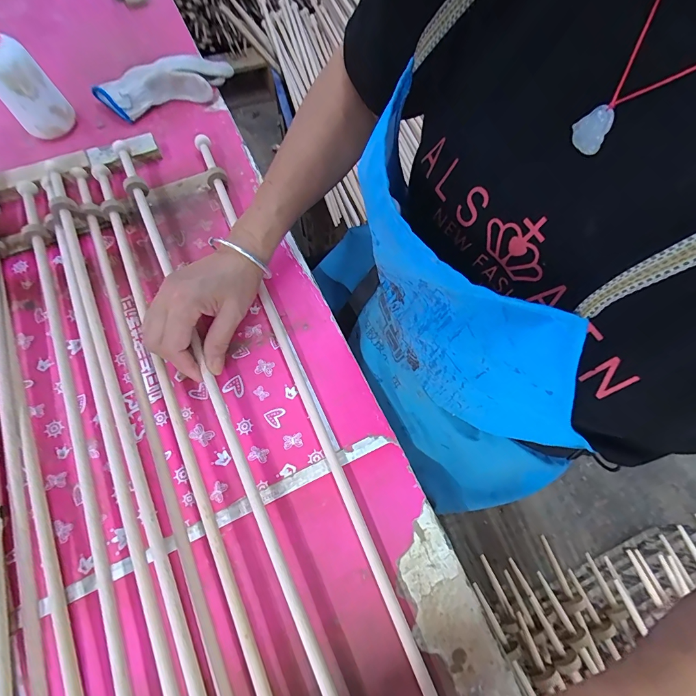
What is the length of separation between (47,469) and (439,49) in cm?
44.9

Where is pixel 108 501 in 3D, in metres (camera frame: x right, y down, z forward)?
(-0.218, 0.140, 0.332)

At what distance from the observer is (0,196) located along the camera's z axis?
0.432 meters

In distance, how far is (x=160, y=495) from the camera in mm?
336

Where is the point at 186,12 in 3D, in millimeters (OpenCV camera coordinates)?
(-492, -1024, 1114)

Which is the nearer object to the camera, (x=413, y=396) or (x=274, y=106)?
(x=413, y=396)

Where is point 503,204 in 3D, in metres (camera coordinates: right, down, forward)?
(0.089, -0.082, 0.208)

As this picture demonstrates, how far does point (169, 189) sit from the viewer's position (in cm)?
45.6

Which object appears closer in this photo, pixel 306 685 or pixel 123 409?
pixel 306 685

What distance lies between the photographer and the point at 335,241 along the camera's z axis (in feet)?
3.342

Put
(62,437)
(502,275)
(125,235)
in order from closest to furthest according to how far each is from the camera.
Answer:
(502,275) → (62,437) → (125,235)

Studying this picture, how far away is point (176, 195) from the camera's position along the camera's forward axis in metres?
0.454

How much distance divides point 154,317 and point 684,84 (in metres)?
0.358

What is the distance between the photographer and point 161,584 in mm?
312

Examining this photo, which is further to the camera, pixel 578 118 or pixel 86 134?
pixel 86 134

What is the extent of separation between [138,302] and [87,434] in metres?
0.141

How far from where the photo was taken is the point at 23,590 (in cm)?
30.5

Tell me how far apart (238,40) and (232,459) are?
1492 millimetres

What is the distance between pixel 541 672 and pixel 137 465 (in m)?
0.550

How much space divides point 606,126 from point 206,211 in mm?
413

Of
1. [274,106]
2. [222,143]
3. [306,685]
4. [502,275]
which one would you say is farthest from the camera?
[274,106]

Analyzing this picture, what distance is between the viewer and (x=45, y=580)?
1.014ft

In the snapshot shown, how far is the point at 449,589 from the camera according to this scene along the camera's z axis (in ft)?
1.028
